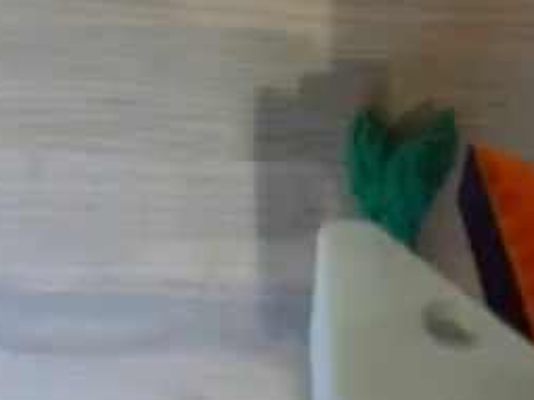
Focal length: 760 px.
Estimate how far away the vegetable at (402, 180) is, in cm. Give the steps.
True size ≈ 3.0 cm
Edge pixels: (348, 180), (445, 180)
Size in pixels = 445 - 348 = 97 px
Distance = focal length · true size / size in pixels = 760 · 3.0 / 97 = 23.5 cm
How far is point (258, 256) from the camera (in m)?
0.266
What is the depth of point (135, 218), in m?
0.260
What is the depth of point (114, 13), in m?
0.237
